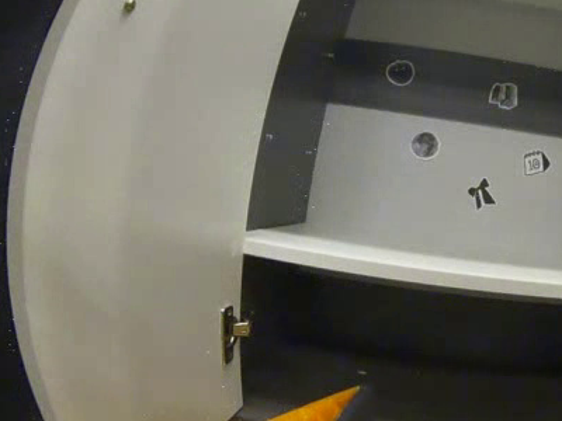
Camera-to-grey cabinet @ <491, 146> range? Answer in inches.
24
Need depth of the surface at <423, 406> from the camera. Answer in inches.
19
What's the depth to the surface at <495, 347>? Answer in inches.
24
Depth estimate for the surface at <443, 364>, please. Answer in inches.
24
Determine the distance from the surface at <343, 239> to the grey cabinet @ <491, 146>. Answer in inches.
11
